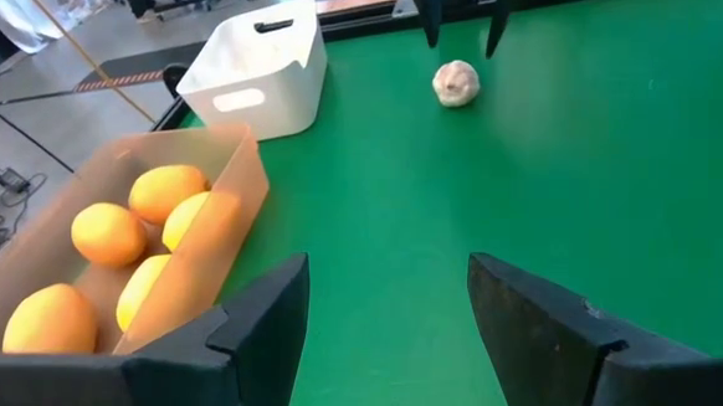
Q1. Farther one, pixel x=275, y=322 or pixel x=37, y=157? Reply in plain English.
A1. Farther: pixel x=37, y=157

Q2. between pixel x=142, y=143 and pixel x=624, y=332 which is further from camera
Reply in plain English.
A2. My answer is pixel x=142, y=143.

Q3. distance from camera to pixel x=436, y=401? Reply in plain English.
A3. Roughly 23.0 cm from the viewpoint.

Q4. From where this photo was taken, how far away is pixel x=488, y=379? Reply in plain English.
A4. I'd estimate 23.1 cm.

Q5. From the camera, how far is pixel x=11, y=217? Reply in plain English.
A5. Estimated at 230.0 cm.

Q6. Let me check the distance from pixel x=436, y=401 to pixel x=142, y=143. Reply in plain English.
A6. Close to 37.5 cm.

